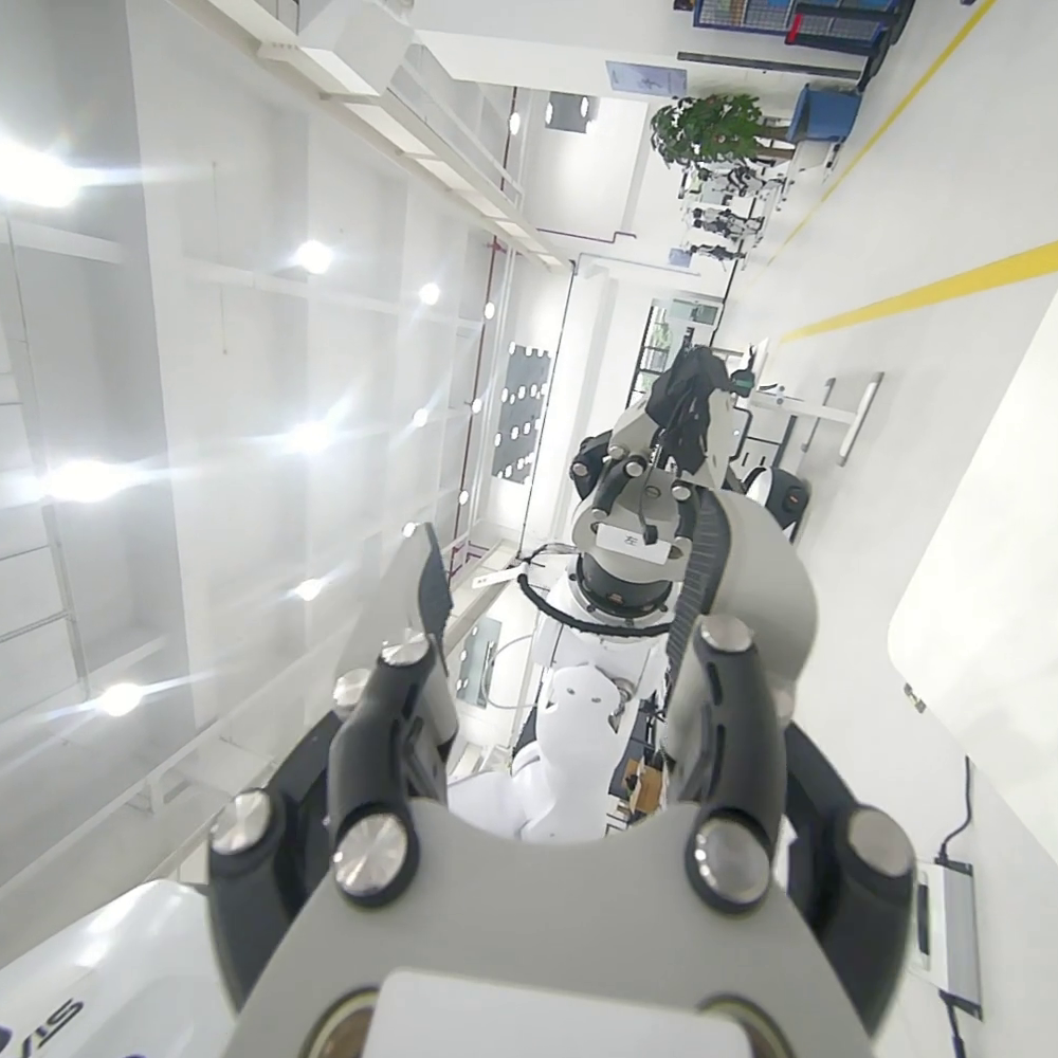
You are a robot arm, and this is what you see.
The estimated length of the potted plant is 3.5 ft.
The potted plant has a depth from the camera of 15.1 ft.
